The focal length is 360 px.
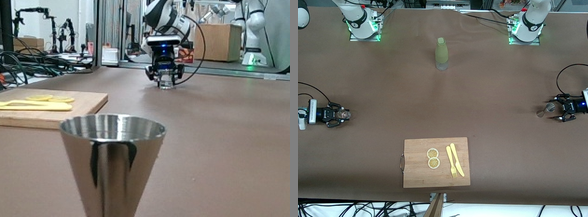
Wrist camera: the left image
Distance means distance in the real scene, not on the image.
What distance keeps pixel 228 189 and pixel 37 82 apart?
946 mm

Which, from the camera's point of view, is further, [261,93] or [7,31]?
[7,31]

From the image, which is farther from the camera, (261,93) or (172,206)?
(261,93)

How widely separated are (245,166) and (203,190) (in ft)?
0.374

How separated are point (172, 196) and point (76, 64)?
1.535 metres

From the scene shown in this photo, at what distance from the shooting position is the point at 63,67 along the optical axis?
1.741 m

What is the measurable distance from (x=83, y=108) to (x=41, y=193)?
1.211ft

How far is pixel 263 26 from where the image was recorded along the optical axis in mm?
3048

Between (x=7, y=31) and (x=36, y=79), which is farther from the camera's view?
(x=7, y=31)

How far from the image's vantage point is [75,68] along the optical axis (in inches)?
71.56

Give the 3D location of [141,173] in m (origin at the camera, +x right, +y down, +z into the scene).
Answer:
(-0.002, 0.028, 0.150)

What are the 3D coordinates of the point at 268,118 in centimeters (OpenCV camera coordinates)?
(27.7, 2.4, 81.3)

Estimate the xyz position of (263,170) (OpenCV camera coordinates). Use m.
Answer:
(0.154, 0.081, 0.463)

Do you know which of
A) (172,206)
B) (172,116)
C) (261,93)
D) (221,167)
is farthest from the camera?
(261,93)

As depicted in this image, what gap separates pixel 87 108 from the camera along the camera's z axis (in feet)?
2.347

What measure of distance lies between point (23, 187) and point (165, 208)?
0.484 ft

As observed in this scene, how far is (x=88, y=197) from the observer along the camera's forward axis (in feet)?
0.505

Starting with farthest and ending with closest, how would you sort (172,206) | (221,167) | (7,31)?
(7,31) > (221,167) > (172,206)

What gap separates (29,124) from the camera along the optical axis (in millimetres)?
602

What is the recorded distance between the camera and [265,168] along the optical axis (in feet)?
1.547

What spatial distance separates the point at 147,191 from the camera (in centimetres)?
37.5

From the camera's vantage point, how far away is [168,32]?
4.440 feet

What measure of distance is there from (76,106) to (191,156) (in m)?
0.301
